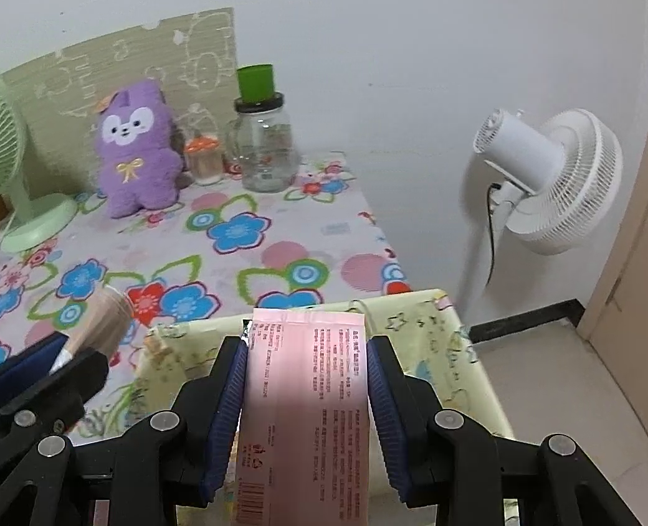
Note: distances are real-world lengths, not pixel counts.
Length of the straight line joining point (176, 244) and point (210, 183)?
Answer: around 6.7 in
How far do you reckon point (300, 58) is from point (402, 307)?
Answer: around 20.2 in
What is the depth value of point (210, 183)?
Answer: around 23.9 in
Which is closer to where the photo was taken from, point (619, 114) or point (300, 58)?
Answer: point (300, 58)
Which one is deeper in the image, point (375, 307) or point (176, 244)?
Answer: point (176, 244)
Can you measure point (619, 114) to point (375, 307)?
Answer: around 38.1 in
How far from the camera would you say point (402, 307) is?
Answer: around 9.6 in
